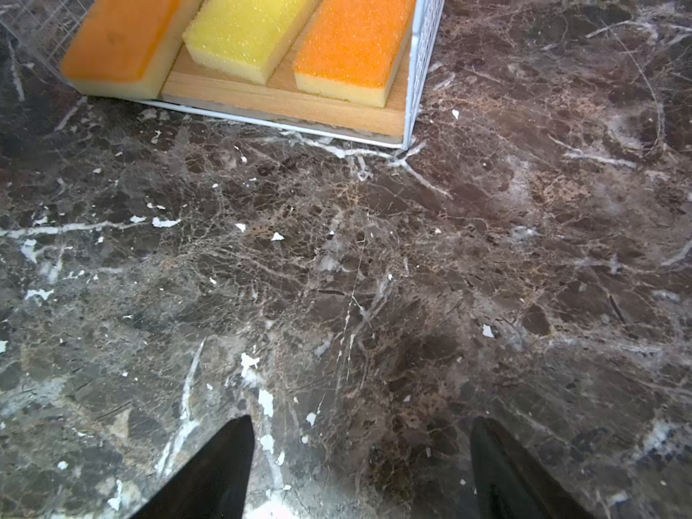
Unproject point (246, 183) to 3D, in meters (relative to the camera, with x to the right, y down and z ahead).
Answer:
(-0.075, -0.053, 0.226)

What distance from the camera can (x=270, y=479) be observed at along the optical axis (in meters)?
0.159

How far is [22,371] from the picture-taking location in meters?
0.194

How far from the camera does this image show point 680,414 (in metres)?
0.148

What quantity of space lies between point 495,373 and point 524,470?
10.9cm

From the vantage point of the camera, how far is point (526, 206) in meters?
0.197

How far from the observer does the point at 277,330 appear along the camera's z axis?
0.612 ft

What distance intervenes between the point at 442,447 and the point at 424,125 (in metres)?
0.208

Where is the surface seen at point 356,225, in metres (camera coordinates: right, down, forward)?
(0.008, -0.022, 0.205)

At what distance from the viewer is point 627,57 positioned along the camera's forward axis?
9.09 inches

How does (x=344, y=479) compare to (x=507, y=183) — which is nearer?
(x=344, y=479)

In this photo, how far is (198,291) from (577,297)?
24.5 cm

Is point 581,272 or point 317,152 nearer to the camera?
point 581,272

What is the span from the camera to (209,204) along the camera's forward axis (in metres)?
0.223

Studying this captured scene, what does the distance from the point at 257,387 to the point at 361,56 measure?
0.221 m

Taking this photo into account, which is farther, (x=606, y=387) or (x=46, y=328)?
(x=46, y=328)

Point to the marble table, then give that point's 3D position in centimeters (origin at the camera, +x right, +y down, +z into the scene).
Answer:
[396,270], at (3.4, 0.7, 19.2)

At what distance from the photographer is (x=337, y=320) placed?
0.185 meters
